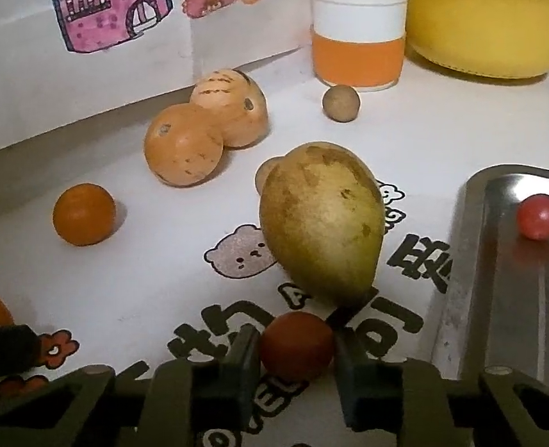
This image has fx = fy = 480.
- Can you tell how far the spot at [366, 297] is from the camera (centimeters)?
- 20 cm or so.
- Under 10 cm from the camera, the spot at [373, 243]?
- No.
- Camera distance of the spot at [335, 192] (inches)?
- Close to 7 in.
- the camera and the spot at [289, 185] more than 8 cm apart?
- Yes.
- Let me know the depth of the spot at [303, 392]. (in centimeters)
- 16 cm or so.
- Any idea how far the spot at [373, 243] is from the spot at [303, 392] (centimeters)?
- Roughly 6 cm.
